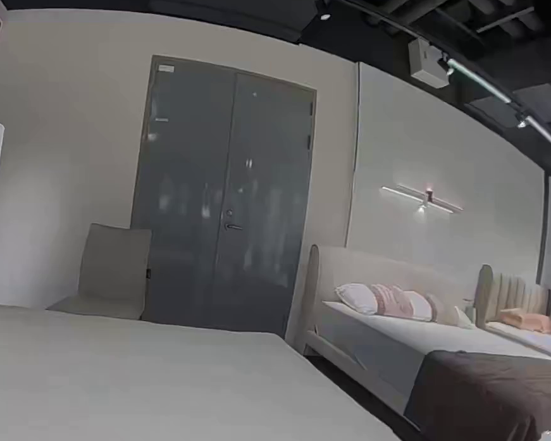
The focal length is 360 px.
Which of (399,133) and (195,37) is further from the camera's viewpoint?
(399,133)

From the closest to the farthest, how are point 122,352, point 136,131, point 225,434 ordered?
point 225,434
point 122,352
point 136,131

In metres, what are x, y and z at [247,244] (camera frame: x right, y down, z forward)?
(-0.235, 0.199, 3.010)

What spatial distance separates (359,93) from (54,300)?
332.3 centimetres

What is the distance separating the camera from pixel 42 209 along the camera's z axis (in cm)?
235.1

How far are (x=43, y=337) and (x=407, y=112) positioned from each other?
3.82 meters

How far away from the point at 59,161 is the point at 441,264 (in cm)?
382.6

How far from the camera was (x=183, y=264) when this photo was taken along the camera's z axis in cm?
279.9

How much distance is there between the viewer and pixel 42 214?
2350mm

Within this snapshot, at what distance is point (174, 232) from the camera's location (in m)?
2.78

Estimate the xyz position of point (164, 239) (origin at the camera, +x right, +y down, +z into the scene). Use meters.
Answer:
(-0.869, 0.139, 2.744)

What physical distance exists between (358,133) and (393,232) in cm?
97.9

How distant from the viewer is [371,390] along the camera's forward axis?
79.58 inches

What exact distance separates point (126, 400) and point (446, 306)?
3209 millimetres

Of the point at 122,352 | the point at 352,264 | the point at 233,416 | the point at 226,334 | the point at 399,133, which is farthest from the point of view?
the point at 399,133

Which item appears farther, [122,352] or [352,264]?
[352,264]

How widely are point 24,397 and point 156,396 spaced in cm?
26.8

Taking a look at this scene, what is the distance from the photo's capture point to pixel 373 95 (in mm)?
3514

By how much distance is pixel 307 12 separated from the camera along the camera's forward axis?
2.77 metres

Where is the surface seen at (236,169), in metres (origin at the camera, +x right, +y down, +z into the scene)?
(-0.303, -0.418, 2.992)

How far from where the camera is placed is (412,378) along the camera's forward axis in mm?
1750

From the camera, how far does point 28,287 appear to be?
7.418 ft

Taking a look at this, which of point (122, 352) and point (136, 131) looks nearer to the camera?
point (122, 352)
